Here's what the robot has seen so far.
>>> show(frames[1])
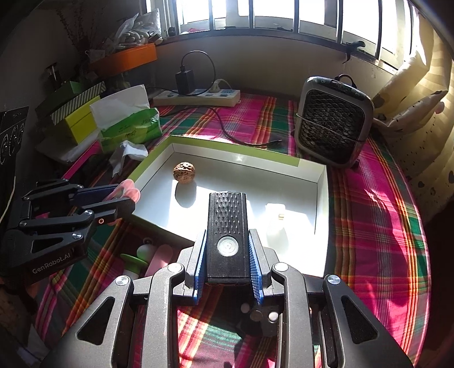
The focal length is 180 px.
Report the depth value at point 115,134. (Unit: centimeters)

29.1

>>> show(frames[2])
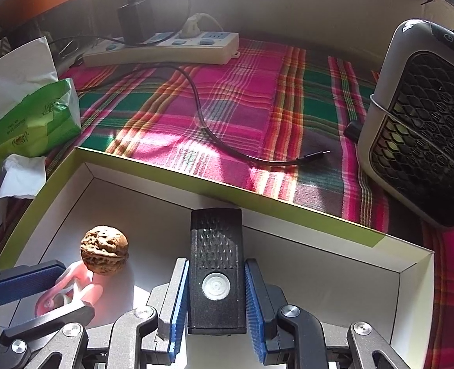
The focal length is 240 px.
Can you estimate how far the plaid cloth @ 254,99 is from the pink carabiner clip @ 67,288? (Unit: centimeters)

22.7

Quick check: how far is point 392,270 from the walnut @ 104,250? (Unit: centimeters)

17.4

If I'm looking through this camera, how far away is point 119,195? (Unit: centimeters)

16.0

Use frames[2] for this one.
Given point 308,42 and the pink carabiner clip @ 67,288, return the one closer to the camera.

pink carabiner clip @ 67,288

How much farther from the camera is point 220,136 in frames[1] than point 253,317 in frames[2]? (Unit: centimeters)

23.8

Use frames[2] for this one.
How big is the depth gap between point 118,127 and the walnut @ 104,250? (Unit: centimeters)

9.7

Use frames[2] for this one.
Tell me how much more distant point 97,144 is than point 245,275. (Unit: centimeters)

9.2

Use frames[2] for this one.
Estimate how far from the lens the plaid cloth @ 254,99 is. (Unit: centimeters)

23.3

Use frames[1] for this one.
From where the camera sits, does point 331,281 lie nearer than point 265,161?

Yes.

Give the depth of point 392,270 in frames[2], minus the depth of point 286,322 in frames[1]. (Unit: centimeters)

7.5

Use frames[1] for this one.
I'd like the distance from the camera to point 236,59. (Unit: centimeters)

46.9

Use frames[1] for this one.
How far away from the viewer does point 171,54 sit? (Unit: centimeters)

50.1

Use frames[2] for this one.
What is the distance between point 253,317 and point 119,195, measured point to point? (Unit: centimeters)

12.6

